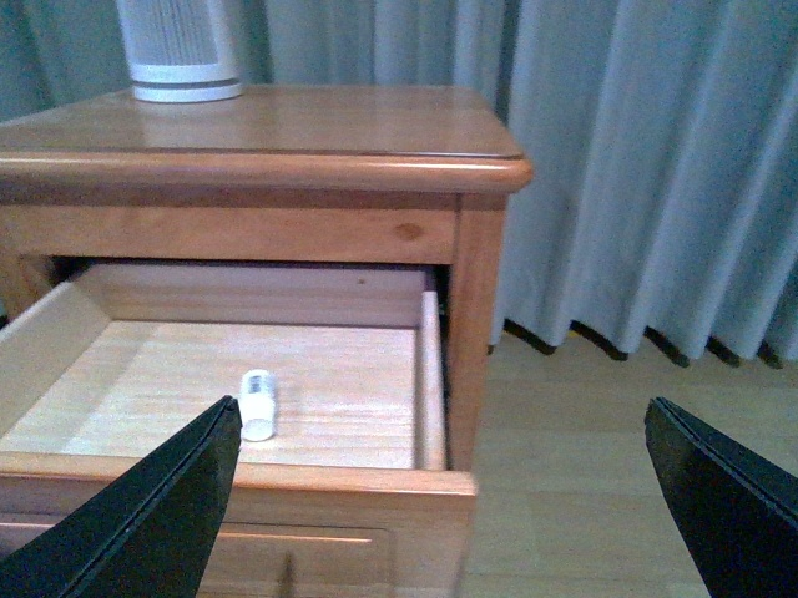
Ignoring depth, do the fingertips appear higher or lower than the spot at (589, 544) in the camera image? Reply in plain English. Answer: The fingertips are higher in the camera image.
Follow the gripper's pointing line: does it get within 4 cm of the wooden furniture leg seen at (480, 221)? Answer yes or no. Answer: No
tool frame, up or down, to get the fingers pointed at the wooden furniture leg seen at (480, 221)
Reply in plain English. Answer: The gripper should go down.
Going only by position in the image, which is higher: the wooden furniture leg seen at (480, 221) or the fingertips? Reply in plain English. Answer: In the image, the wooden furniture leg seen at (480, 221) appears higher than the fingertips.
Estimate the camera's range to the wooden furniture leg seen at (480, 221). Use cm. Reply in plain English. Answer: 40.0 cm, roughly.
